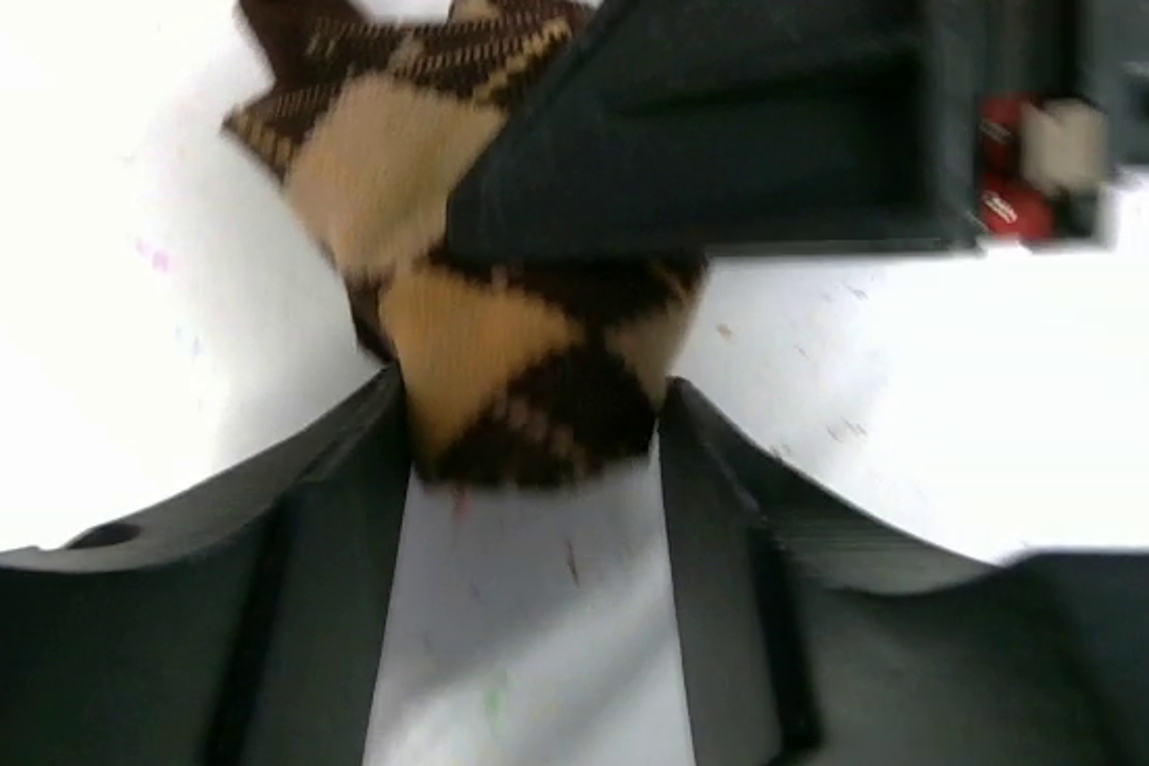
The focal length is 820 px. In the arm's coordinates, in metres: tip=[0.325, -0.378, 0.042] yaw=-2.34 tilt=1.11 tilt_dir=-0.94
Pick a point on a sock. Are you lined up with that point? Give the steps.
Sock: at (534, 364)
Going straight down, the gripper lands at: (537, 392)
Error right in the picture: about -0.009 m
Error up in the picture: about 0.002 m
Picture right, in the arm's axes = (cos(yaw), sin(yaw)) = (cos(-2.34), sin(-2.34)) = (-0.696, -0.718)
Picture up, in the arm's axes = (-sin(yaw), cos(yaw)) = (0.718, -0.696)
Move = error right * picture right + error up * picture up = -0.009 * (-0.696, -0.718) + 0.002 * (0.718, -0.696) = (0.008, 0.005) m
Target = tip + move = (0.325, -0.378) + (0.008, 0.005) = (0.333, -0.373) m
Length of the move = sqrt(0.008^2 + 0.005^2) = 0.009 m
Lined up (within 0.02 m)? 0.009 < 0.02, so yes
